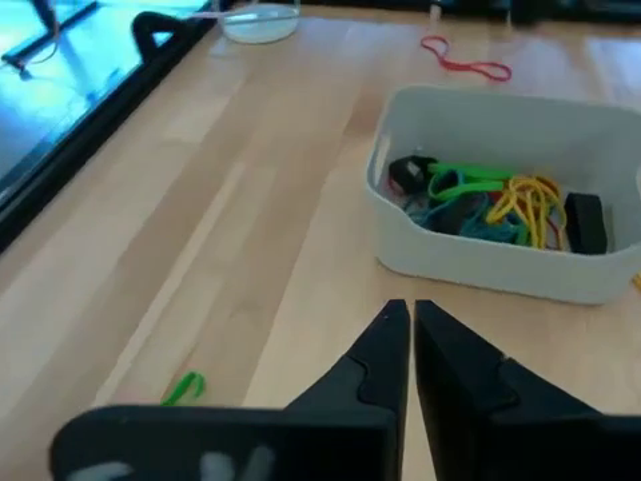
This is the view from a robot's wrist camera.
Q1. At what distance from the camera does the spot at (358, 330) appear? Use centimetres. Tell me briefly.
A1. The depth of the spot at (358, 330) is 29.5 centimetres.

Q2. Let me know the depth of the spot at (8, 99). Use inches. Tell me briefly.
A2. The distance from the camera to the spot at (8, 99) is 87.1 inches.

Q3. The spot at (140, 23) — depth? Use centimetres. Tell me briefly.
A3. The camera sees the spot at (140, 23) at a depth of 58.6 centimetres.

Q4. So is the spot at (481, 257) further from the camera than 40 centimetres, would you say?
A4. No.

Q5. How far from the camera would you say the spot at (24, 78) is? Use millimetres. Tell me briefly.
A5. The spot at (24, 78) lies at roughly 2362 millimetres from the camera.

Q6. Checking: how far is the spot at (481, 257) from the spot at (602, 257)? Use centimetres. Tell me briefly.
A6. The distance of the spot at (481, 257) from the spot at (602, 257) is about 7.1 centimetres.

